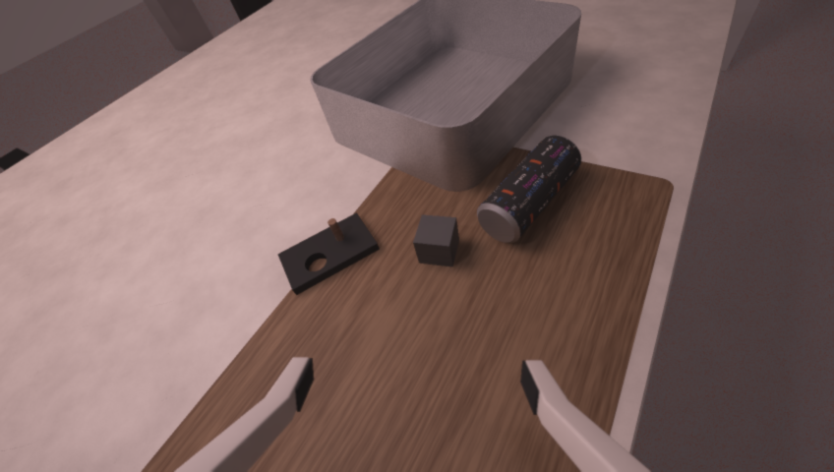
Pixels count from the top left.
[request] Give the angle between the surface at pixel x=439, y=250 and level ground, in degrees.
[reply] 89 degrees.
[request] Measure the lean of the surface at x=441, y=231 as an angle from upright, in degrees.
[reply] 90 degrees.
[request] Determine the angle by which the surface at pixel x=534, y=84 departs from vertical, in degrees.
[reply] 0 degrees.
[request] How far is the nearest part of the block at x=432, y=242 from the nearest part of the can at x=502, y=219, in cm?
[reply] 2.3cm.
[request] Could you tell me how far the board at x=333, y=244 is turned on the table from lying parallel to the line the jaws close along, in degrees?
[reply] 30 degrees.
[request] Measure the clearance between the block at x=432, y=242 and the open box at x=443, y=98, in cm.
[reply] 7.3cm.
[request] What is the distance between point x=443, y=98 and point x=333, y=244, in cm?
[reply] 31.0cm.
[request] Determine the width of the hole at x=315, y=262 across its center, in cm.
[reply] 2.5cm.
